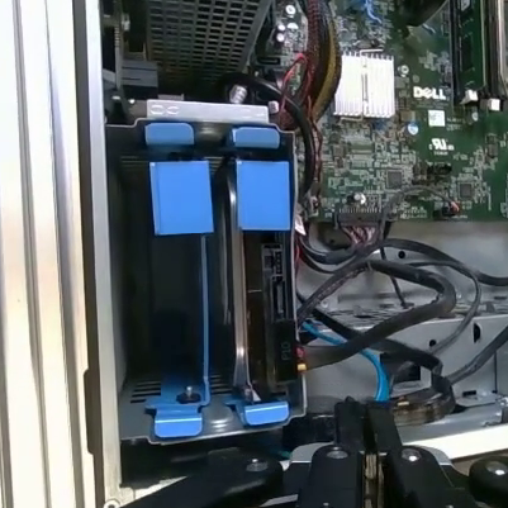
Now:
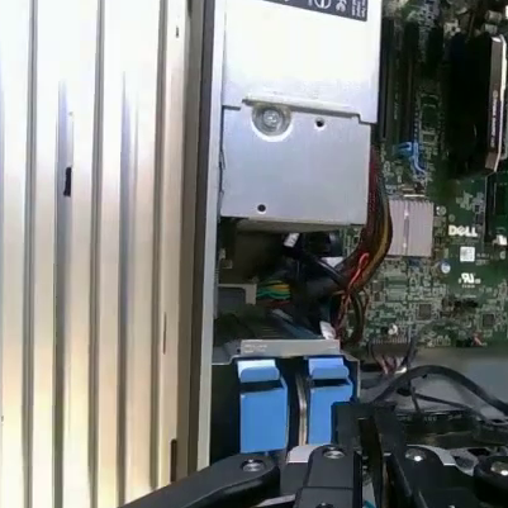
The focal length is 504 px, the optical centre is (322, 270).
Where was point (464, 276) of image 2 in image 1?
[435, 142]
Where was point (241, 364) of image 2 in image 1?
[148, 126]
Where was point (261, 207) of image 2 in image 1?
out of view
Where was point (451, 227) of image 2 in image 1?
[416, 88]
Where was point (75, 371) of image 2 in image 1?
[10, 255]
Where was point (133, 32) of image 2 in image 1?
out of view
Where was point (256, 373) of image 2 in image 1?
[168, 132]
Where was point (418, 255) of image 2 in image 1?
[381, 116]
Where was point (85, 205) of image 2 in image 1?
[9, 74]
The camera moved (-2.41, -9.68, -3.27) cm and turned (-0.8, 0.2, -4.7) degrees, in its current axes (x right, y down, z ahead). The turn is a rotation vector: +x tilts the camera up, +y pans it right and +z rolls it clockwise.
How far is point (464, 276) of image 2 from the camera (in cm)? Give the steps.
Match in image 1: (435, 142)
Lens distortion: small
With the camera's turn undone = (435, 142) rotated by (0.8, -0.2, 4.7) degrees = (444, 144)
Shift in y = 144 − 276 = -132 px
Pixels from centre = 144 − 270 = -126 px
Depth = (focal length × move down − pixels from centre × move ahead) / shift = (504 × (-9.68) − (-126) × (-3.27)) / (-132) = (-4878.72 − 412.02) / (-132) = -5290.74 / (-132) = 40.1 cm
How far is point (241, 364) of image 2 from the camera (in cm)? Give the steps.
Match in image 1: (148, 126)
Lens distortion: small
With the camera's turn undone = (148, 126) rotated by (0.8, -0.2, 4.7) degrees = (158, 104)
Shift in y = 104 − 364 = -260 px
Pixels from centre = 104 − 270 = -166 px
Depth = (focal length × move down − pixels from centre × move ahead) / shift = (504 × (-9.68) − (-166) × (-3.27)) / (-260) = (-4878.72 − 542.82) / (-260) = -5421.54 / (-260) = 20.9 cm
